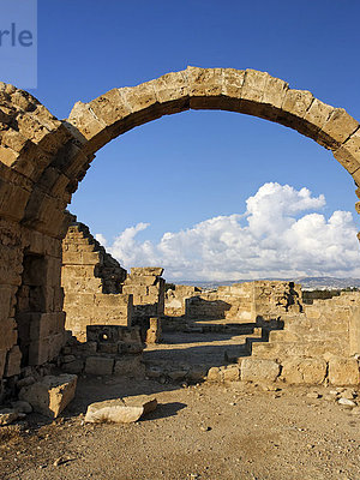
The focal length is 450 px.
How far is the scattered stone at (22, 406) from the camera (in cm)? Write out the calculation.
Edges: (11, 403), (33, 409)
Actual size ≈ 25.7 cm
Size in pixels = √((33 − 11)² + (409 − 403)²) = 23 px
Distance = focal length × actual size ÷ size in pixels = 450 × 25.7 ÷ 23 = 502.8 cm
